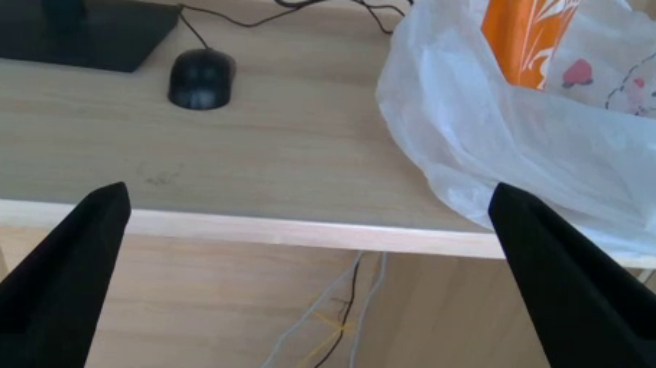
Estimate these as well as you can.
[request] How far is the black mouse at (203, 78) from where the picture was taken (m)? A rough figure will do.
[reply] 0.37 m
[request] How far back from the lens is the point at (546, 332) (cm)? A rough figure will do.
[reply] 11 cm
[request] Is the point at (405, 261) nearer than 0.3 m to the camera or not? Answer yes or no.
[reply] no
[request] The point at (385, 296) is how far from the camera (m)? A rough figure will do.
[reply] 0.82 m
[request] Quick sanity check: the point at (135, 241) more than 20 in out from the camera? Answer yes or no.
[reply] yes
